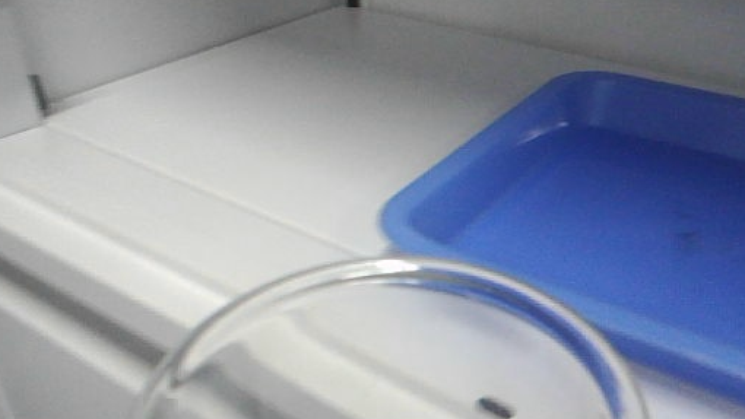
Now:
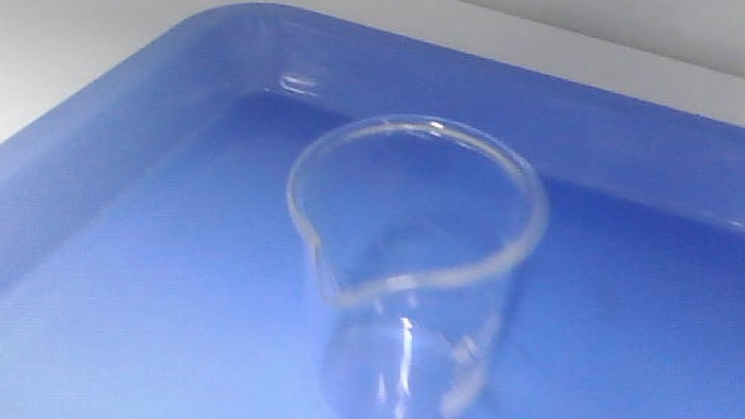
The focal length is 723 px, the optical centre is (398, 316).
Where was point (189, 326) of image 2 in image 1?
[601, 232]
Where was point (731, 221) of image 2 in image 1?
out of view
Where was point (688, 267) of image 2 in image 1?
out of view
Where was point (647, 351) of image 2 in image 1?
out of view
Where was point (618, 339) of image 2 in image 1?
out of view
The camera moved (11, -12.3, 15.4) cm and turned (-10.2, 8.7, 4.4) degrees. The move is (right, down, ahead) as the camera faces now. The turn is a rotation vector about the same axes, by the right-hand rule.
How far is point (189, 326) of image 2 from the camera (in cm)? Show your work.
In image 1: (601, 232)
Lens distortion: small
Without the rotation = (601, 232) rotated by (10.2, -8.7, -4.4) degrees = (480, 90)
Disparity in x = 480 − 189 = 291 px
Pixels from centre = 480 − 398 = 82 px
Depth = (focal length × move right − pixels from centre × move ahead) ÷ disparity = (723 × 11 − 82 × 15.4) ÷ 291 = (7953 − 1262.8) ÷ 291 = 6690.2 ÷ 291 = 23.0 cm
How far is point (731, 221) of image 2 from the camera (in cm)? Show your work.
In image 1: out of view, so can't triangulate
Estimated depth ≈ 27.9 cm
